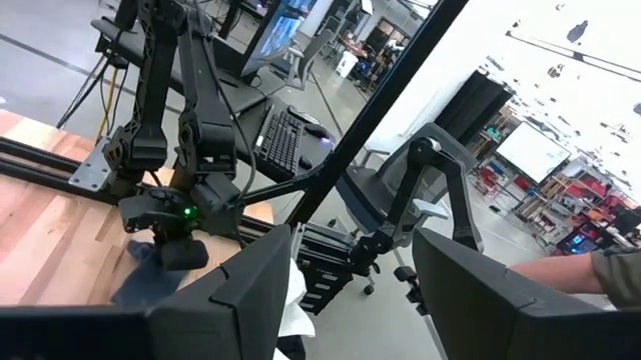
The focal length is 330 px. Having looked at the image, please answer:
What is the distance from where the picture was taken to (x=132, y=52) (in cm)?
87.4

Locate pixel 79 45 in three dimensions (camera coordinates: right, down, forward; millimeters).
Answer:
(-1910, -1078, 2512)

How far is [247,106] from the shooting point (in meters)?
1.03

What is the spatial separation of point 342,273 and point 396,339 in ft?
4.75

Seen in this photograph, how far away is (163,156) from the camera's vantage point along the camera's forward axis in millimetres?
607

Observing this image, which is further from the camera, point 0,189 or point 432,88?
point 432,88

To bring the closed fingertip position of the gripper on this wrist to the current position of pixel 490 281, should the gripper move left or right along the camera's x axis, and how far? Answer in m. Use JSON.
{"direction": "right", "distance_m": 0.025}

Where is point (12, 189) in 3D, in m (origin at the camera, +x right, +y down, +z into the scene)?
(-0.526, 0.011, 0.543)

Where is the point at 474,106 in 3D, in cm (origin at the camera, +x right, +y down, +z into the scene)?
(168.1, -85.1, 359.3)

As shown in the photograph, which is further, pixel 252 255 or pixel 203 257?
pixel 203 257

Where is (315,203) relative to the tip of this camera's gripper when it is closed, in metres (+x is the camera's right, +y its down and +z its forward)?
(-0.026, 0.026, 0.599)

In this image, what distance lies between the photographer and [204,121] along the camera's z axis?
1.484ft

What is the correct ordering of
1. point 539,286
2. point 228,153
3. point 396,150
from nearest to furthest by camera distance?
point 539,286 → point 228,153 → point 396,150

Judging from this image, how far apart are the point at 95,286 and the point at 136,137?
251 mm

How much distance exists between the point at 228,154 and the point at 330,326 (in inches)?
62.97

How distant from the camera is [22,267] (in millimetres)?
465

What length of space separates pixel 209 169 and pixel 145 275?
245mm

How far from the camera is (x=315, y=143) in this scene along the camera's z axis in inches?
48.75

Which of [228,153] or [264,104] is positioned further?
[264,104]

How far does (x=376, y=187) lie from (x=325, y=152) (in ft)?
3.25

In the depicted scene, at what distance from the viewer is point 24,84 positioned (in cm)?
189.2

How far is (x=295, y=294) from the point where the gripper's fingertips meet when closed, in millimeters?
432

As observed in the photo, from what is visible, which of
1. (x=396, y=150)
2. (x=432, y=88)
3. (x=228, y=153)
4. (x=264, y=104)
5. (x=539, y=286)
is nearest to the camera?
(x=539, y=286)

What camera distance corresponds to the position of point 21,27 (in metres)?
2.27

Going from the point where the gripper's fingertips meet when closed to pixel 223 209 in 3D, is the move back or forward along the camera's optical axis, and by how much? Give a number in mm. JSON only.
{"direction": "forward", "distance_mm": 344}

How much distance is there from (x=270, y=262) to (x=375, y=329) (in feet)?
7.06

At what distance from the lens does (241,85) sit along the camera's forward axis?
108.4 centimetres
